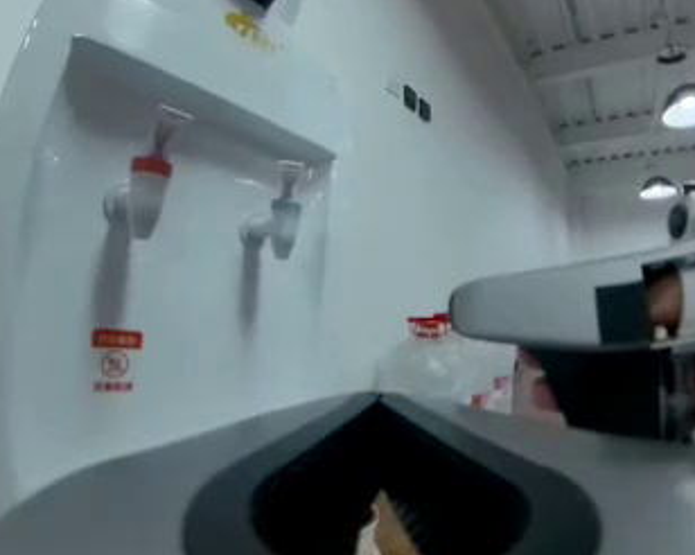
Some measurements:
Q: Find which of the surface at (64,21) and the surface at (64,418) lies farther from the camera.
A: surface at (64,418)
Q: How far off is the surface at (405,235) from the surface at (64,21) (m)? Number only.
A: 1.087
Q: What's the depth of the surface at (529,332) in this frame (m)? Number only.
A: 0.110
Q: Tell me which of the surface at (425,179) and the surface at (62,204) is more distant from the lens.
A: surface at (425,179)
